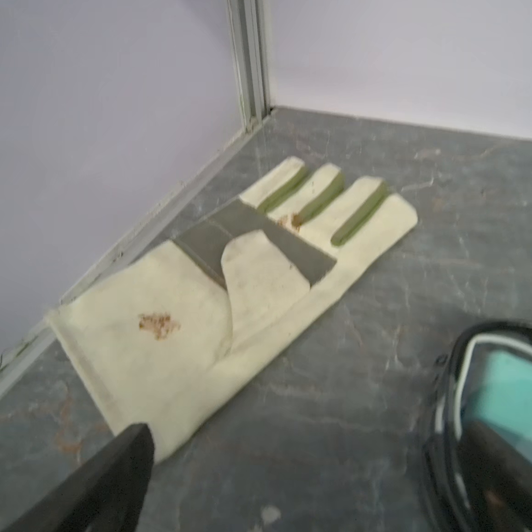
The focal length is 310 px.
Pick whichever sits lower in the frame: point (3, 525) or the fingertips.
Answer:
Point (3, 525).
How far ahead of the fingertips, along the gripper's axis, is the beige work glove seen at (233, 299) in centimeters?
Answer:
11.2 cm.
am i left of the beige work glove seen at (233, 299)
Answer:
No.
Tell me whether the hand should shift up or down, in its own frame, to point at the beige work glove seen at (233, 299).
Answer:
Down.
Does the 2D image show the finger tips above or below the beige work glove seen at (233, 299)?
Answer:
Below.
